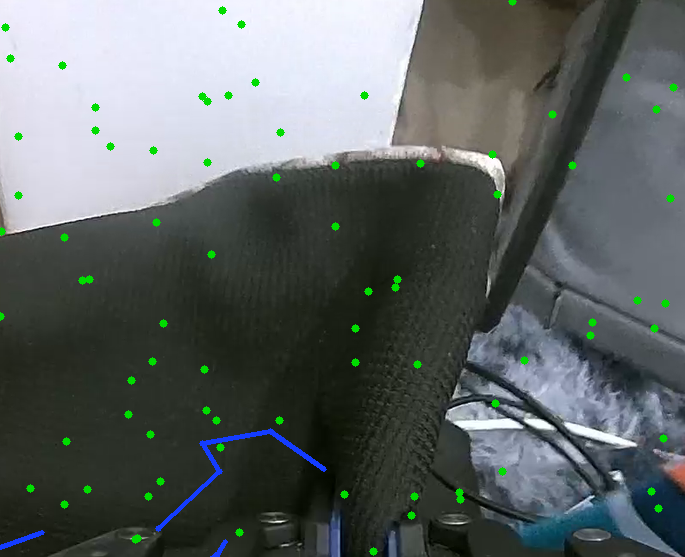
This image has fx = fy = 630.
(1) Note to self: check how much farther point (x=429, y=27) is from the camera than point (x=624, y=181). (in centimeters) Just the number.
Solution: 14.1
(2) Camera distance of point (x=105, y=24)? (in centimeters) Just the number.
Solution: 23.5
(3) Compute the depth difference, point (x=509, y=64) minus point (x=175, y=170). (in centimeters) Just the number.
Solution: 21.5
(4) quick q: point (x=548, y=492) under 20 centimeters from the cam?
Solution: No
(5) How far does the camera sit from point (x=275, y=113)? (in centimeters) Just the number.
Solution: 25.9
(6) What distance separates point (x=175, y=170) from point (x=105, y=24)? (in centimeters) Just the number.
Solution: 7.4
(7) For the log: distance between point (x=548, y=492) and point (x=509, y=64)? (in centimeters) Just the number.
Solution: 33.3
